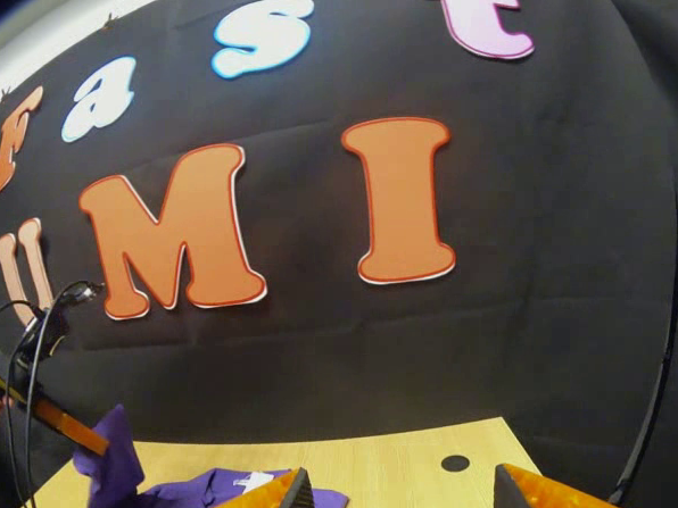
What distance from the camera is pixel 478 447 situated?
21.48 inches

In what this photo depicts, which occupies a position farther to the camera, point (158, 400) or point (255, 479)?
point (158, 400)

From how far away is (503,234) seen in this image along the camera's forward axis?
544 mm

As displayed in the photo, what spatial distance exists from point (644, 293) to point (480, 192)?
386 millimetres

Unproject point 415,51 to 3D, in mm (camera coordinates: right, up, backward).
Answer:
(104, 377, -495)

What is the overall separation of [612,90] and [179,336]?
0.93 meters

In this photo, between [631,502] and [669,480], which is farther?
[631,502]

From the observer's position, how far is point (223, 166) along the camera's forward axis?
54.1 cm

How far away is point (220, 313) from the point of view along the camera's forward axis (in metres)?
0.59

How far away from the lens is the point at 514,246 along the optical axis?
0.55 meters

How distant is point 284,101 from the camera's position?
20.52 inches

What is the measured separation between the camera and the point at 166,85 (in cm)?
52.9

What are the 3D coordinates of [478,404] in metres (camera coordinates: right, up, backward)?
(0.271, -0.328, -0.619)

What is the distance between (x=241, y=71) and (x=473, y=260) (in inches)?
20.61

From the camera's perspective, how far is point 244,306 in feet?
1.94

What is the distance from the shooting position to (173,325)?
1.983ft

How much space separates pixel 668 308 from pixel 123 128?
1.08 metres

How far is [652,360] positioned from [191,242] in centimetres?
90.2

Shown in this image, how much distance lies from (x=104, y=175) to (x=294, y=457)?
711mm

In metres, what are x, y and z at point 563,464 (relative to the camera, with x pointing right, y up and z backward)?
(0.498, -0.518, -0.570)

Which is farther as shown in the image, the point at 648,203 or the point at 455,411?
the point at 455,411
